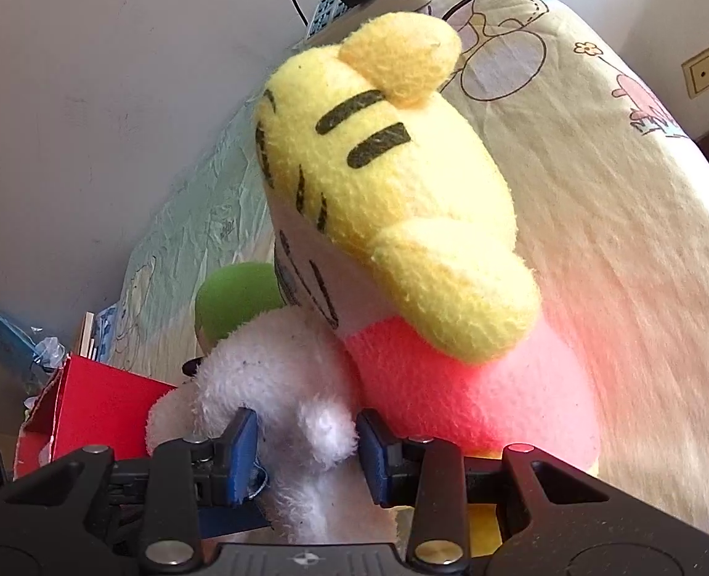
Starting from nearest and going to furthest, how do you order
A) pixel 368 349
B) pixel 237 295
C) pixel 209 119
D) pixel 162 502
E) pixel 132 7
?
pixel 162 502, pixel 368 349, pixel 237 295, pixel 132 7, pixel 209 119

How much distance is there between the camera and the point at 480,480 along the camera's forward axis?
87mm

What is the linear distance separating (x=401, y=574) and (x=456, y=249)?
6.5cm

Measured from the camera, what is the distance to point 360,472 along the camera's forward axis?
124 mm

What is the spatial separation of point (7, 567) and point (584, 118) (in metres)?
0.264

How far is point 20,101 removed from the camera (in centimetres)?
52.0

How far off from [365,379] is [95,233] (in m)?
0.831

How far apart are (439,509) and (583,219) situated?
166mm

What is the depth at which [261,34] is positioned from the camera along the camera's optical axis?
0.530 m

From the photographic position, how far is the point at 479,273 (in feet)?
0.311

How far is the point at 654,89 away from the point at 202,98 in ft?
2.440

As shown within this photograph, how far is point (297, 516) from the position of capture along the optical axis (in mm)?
121

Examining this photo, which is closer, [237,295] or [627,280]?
[627,280]

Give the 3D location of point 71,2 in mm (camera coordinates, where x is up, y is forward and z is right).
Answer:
(379, 426, -352)

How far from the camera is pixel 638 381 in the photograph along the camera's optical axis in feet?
0.487

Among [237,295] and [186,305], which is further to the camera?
[186,305]

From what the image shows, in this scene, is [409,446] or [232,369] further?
[232,369]

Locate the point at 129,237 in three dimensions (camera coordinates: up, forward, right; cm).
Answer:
(10.0, 79.8, -42.6)

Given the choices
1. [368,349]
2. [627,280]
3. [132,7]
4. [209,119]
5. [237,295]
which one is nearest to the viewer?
[368,349]

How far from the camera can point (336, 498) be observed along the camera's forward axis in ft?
0.400

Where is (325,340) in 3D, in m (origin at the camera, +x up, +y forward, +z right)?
(-0.015, 0.131, -0.008)

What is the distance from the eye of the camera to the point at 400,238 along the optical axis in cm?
9.9

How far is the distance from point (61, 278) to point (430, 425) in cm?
99.5
